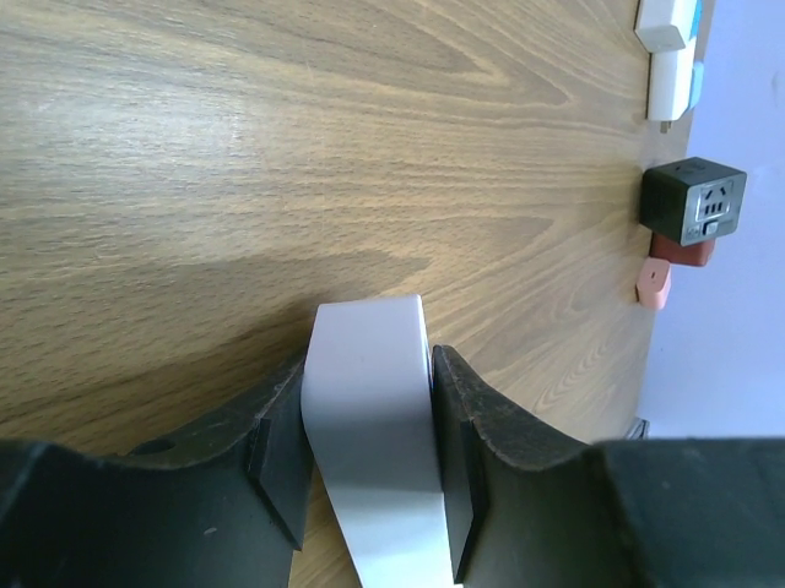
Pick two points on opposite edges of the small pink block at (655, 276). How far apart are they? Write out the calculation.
Physical size ≈ 5.4 cm
Opposite edges: (647, 306), (661, 259)
Size in pixels = √((661 - 647)² + (306 - 259)²) = 49 px
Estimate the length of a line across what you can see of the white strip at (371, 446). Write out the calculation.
Physical size ≈ 3.0 cm
Opposite edges: (315, 452), (434, 440)
Size in pixels = √((434 - 315)² + (452 - 440)²) = 120 px
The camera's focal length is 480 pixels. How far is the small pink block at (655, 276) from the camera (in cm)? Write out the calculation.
Distance = focal length × physical size / size in pixels = 480 × 5.4 / 49 = 52.9 cm
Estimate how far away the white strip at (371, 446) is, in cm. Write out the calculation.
Distance = focal length × physical size / size in pixels = 480 × 3.0 / 120 = 12.0 cm
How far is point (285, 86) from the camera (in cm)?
13.0
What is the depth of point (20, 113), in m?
0.088
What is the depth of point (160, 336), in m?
0.117
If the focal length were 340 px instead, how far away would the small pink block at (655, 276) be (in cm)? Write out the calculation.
Distance = focal length × physical size / size in pixels = 340 × 5.4 / 49 = 37.5 cm
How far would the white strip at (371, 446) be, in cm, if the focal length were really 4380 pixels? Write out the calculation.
Distance = focal length × physical size / size in pixels = 4380 × 3.0 / 120 = 109.5 cm
